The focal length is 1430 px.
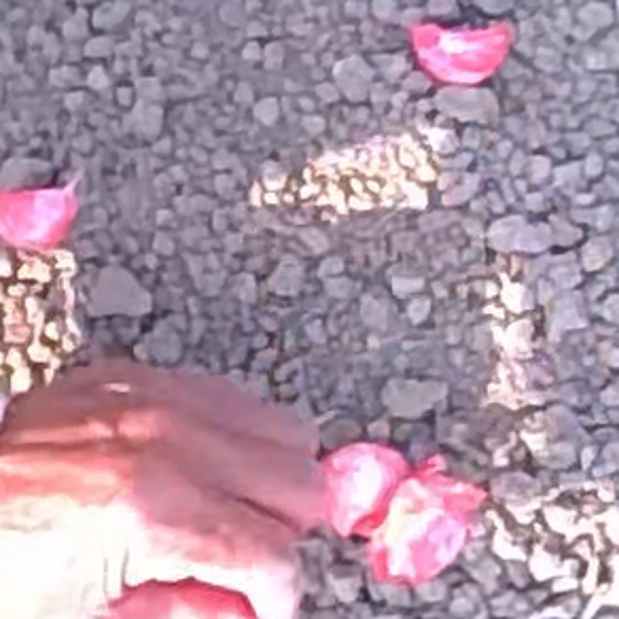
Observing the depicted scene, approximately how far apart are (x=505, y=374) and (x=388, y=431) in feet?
0.14

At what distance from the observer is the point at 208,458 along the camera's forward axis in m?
0.38

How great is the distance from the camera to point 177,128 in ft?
1.54

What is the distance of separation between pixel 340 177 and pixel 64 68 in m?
0.10

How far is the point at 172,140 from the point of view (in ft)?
1.54

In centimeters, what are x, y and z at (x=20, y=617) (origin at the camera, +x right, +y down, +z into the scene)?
(-7.4, 7.8, 36.7)

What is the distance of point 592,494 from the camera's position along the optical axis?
0.45 m

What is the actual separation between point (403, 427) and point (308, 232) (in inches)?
2.77

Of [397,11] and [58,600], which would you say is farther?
[397,11]

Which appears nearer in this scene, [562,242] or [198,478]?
[198,478]

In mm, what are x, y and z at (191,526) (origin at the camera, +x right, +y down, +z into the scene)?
(-29, 54, 358)

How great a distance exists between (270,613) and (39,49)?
20.2 centimetres

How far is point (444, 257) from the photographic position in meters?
0.47

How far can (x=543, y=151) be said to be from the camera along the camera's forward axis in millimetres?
471

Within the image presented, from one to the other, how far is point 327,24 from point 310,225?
0.229 feet

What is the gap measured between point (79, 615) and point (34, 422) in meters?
0.05

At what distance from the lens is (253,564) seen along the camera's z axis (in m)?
0.38

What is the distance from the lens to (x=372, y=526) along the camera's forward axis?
1.458 ft

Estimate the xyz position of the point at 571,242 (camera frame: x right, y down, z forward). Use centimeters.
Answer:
(8.5, -2.2, 46.2)

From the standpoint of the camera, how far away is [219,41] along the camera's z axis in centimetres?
47.6

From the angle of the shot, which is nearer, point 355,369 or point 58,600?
point 58,600
